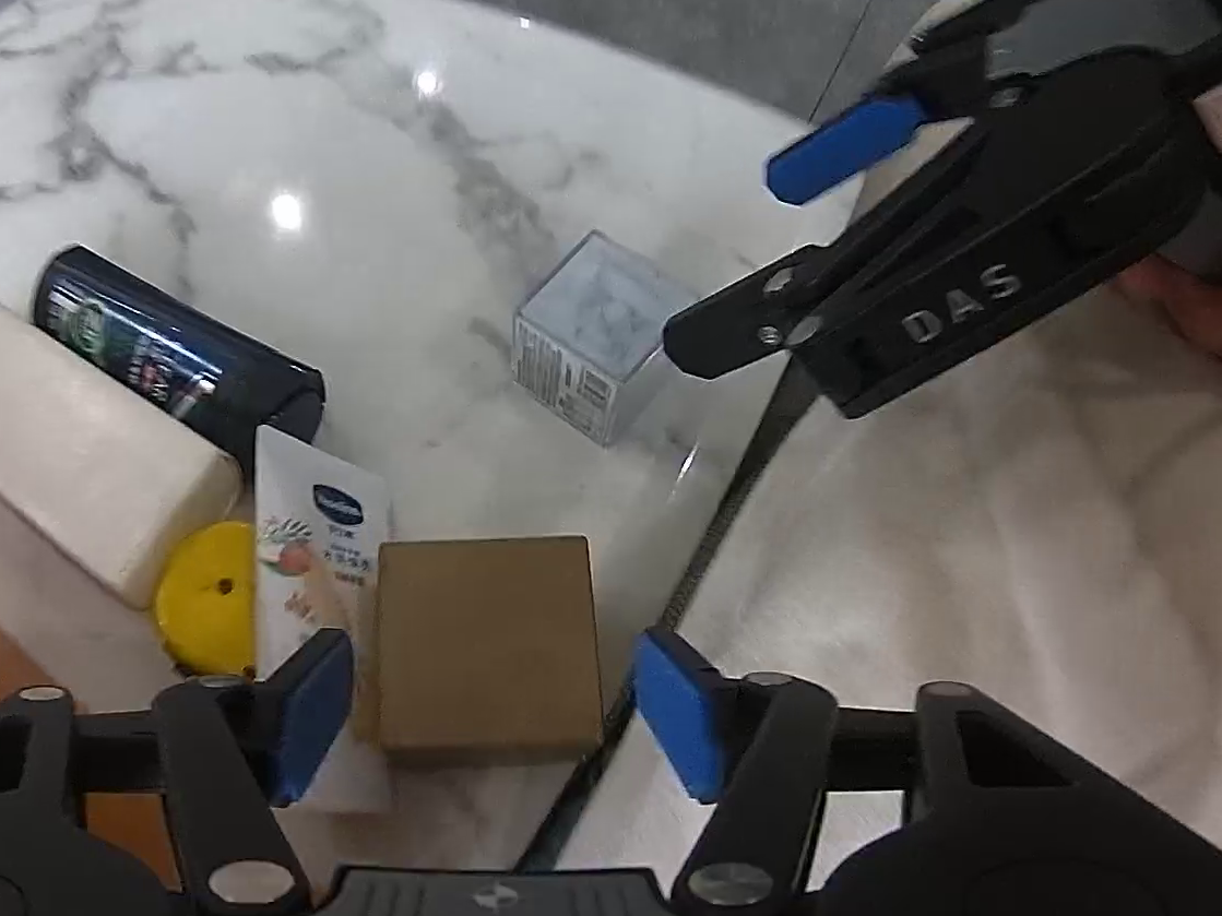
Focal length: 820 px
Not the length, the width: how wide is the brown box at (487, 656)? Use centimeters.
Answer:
about 5.7 centimeters
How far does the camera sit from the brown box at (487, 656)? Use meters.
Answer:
about 0.209 meters
